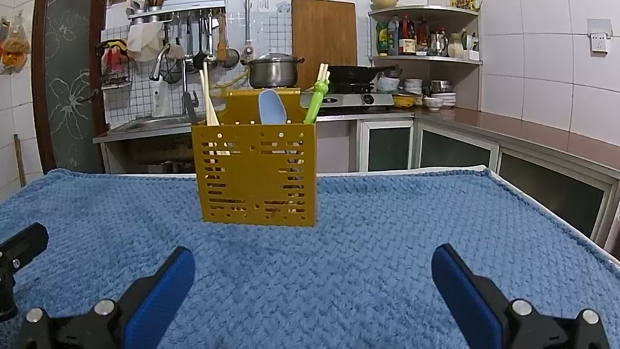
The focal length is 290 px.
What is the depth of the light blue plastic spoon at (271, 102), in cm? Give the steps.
Physical size ≈ 4.1 cm
Edge pixels: (270, 89), (273, 124)
Size in pixels = √((273 − 270)² + (124 − 89)²) = 35 px
Distance from the camera = focal length × physical size / size in pixels = 290 × 4.1 / 35 = 34.0 cm
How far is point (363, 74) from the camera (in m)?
1.424
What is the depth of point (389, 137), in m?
1.387
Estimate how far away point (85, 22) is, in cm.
126.8
